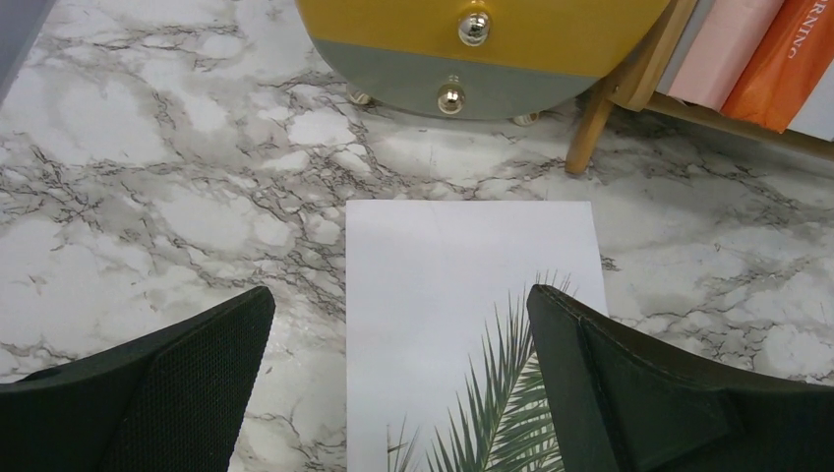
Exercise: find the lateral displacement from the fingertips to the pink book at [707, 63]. 0.18 meters to the right, approximately.
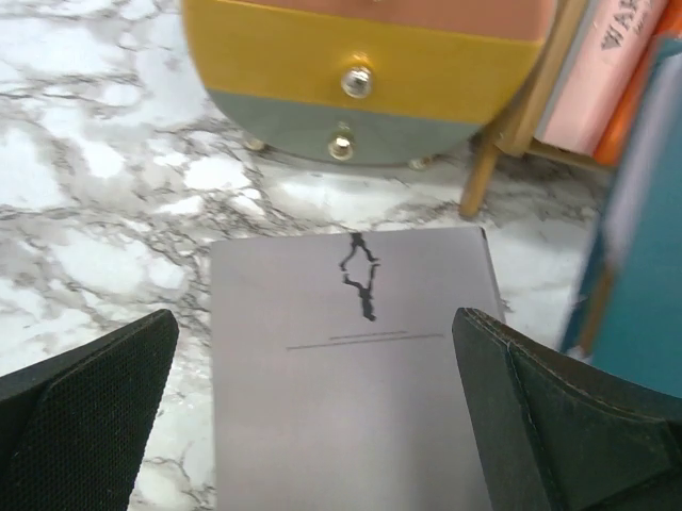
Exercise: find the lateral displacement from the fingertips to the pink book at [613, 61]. 0.18 meters to the right, approximately.
